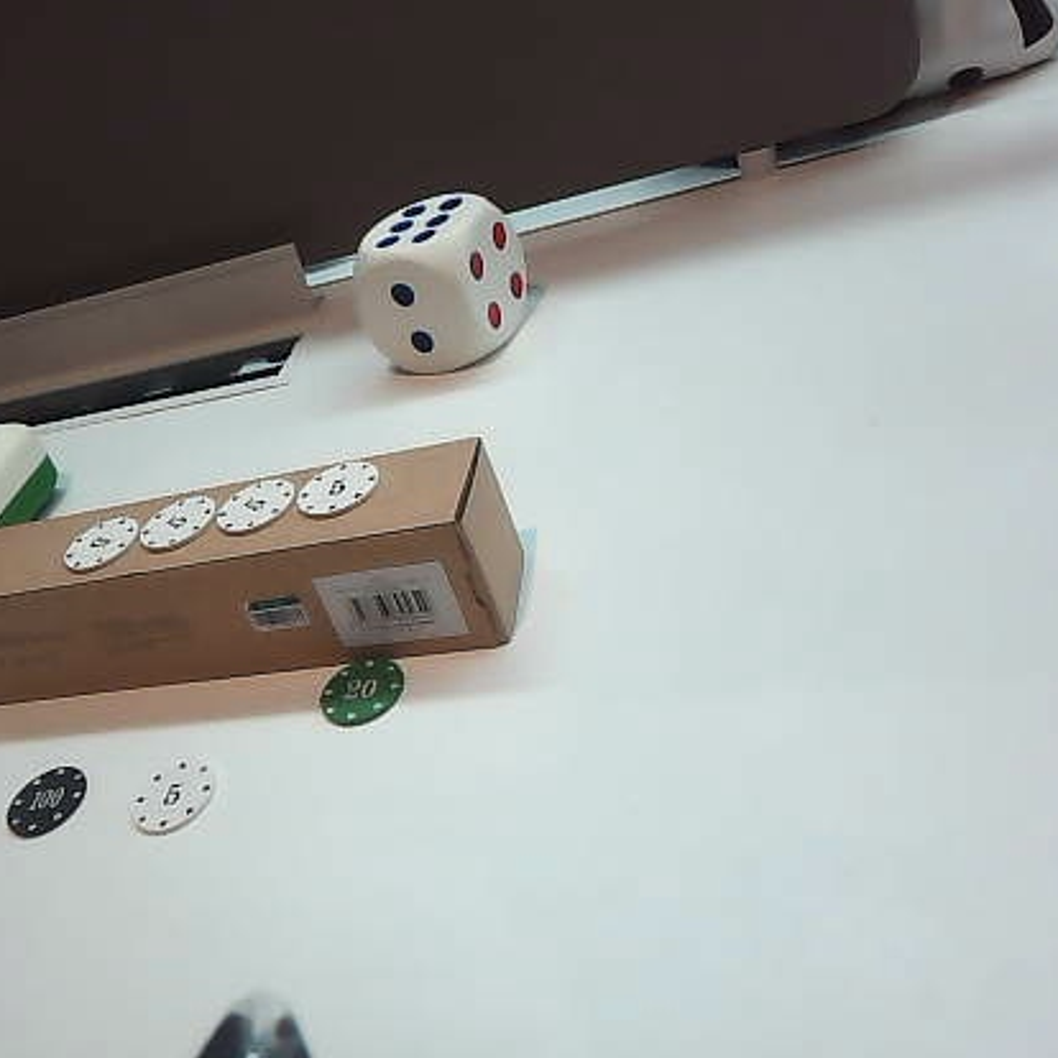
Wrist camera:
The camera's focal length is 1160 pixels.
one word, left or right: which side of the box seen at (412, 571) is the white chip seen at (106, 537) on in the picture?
Left.
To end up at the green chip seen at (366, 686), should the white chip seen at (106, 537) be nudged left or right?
Right.
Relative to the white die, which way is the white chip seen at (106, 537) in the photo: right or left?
Left.
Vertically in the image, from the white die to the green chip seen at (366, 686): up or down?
Down.
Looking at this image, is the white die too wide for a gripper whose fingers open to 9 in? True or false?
False.
